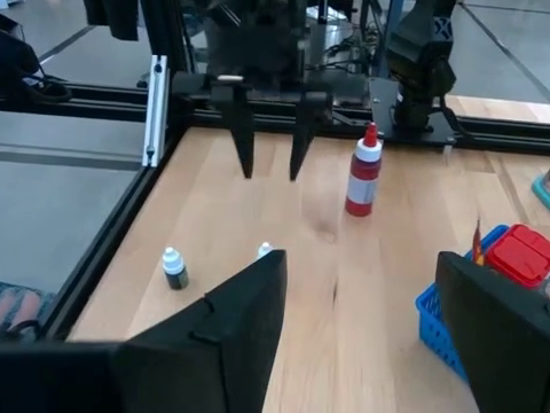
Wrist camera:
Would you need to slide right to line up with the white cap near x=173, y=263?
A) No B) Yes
A
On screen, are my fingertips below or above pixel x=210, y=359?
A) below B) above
B
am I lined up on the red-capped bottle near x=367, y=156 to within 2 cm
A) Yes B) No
B
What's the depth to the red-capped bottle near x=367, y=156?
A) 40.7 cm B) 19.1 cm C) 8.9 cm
A
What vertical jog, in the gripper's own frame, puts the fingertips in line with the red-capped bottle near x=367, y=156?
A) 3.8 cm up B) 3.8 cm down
B
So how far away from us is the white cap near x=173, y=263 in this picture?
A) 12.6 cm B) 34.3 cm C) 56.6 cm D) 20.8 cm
B
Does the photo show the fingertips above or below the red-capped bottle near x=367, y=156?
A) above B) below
B
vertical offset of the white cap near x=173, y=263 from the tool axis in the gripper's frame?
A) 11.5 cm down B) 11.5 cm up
A
